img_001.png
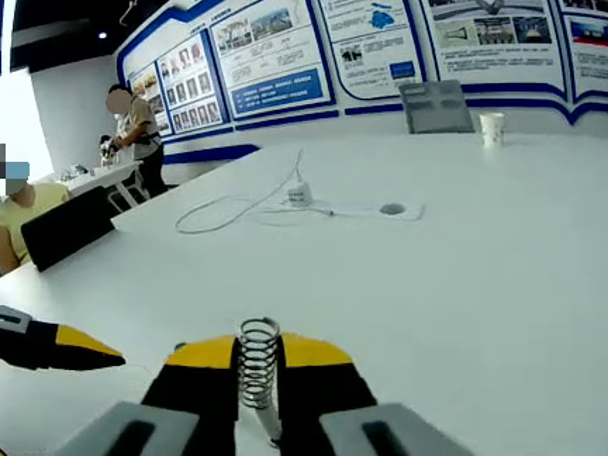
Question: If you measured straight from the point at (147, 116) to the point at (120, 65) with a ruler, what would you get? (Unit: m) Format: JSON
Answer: {"answer_m": 2.64}

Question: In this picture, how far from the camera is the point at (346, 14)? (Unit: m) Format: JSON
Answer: {"answer_m": 1.75}

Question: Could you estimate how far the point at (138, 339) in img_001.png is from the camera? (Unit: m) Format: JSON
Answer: {"answer_m": 0.27}

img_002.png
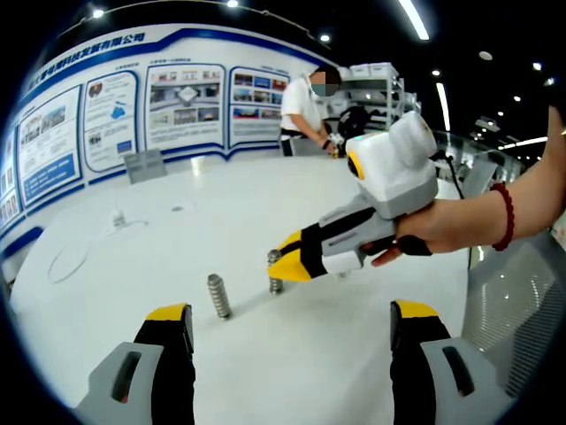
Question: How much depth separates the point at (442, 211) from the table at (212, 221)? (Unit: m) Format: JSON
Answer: {"answer_m": 0.26}

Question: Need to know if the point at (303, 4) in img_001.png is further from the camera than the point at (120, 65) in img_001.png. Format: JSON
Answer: {"answer": false}

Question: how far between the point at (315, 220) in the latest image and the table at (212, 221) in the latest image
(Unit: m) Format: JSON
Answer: {"answer_m": 0.22}

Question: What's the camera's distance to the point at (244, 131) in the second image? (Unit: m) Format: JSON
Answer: {"answer_m": 2.24}

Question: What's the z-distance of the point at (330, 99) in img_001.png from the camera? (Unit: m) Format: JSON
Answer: {"answer_m": 2.22}

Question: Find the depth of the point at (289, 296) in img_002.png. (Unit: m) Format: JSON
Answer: {"answer_m": 0.21}

